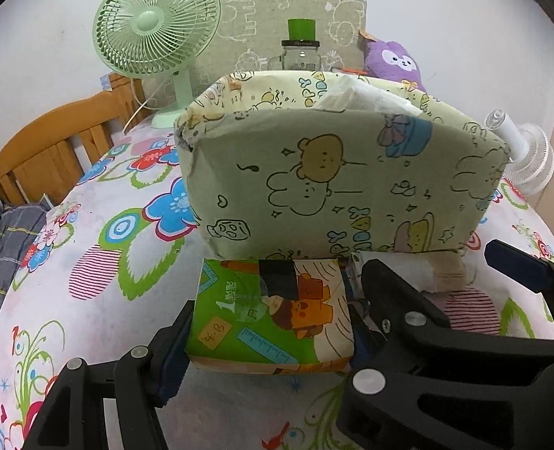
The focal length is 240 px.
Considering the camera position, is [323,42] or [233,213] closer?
[233,213]

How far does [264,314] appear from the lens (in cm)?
9.8

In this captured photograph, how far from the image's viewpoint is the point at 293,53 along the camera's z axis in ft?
1.187

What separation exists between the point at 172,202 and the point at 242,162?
144mm

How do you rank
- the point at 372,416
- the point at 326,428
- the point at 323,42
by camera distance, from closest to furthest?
the point at 372,416 < the point at 326,428 < the point at 323,42

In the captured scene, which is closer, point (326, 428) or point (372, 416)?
point (372, 416)

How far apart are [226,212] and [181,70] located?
41.9cm

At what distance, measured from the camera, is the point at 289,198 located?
0.367ft

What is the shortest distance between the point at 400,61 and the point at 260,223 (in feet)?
1.764

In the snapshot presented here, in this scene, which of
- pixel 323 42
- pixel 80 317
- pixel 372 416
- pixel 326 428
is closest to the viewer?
pixel 372 416

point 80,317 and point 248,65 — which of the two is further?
point 248,65

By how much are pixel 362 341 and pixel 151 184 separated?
0.253 meters

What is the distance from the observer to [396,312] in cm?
7.3

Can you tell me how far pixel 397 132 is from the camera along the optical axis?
0.291 feet

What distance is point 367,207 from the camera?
4.67 inches

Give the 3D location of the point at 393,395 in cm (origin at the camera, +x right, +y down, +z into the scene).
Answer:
(2.8, 3.9, 4.0)

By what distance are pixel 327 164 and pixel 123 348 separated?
15.2 cm

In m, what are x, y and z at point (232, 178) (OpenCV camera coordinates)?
(-0.019, -0.020, 0.100)

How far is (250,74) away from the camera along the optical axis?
7.64 inches

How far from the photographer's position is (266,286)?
10.9cm

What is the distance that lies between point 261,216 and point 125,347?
0.115m

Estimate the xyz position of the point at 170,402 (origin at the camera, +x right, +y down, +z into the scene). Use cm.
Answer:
(-5.5, 9.1, 9.0)

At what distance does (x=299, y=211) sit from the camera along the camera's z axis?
4.63 inches
